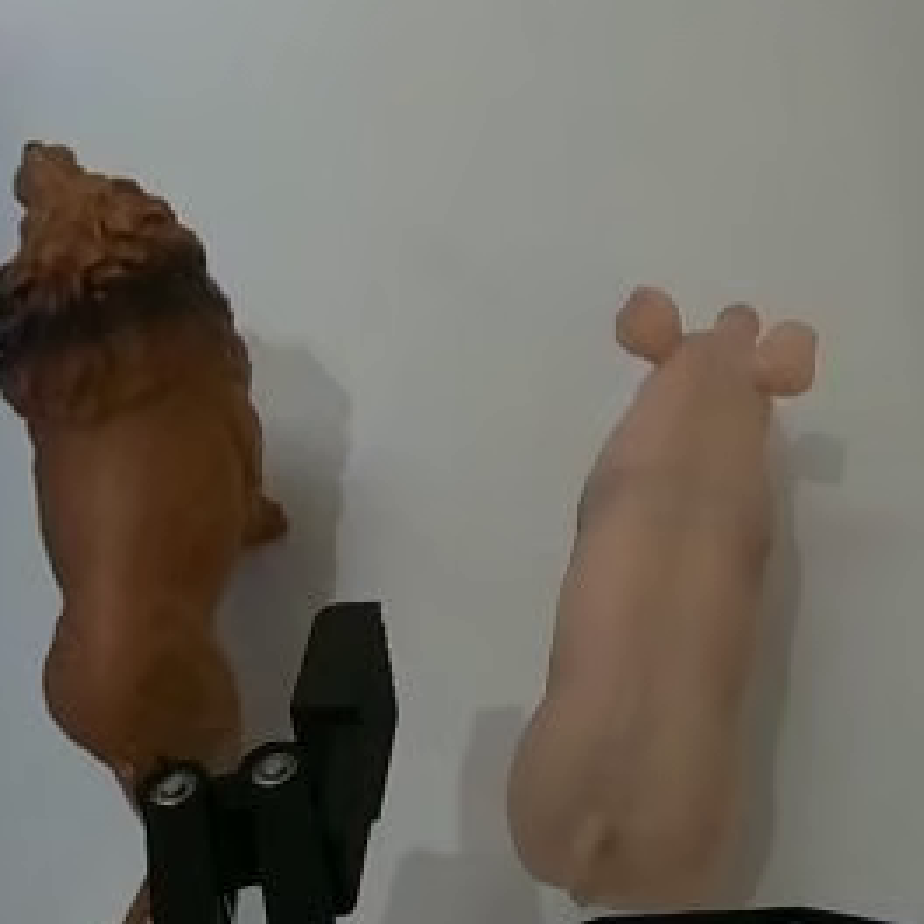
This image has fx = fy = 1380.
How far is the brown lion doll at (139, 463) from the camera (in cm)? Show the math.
Physical span ≈ 3.1 cm
Edges: (36, 479), (261, 445)
Span in pixels = √((261 − 36)² + (479 − 445)²) = 228 px
Distance from the camera = focal length × physical span / span in pixels = 1380 × 3.1 / 228 = 18.8 cm
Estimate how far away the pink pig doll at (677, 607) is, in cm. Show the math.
Physical span ≈ 3.0 cm
Edges: (562, 584), (764, 625)
Span in pixels = √((764 − 562)² + (625 − 584)²) = 206 px
Distance from the camera = focal length × physical span / span in pixels = 1380 × 3.0 / 206 = 20.1 cm
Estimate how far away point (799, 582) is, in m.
0.233
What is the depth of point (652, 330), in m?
0.237
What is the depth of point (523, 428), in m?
0.246
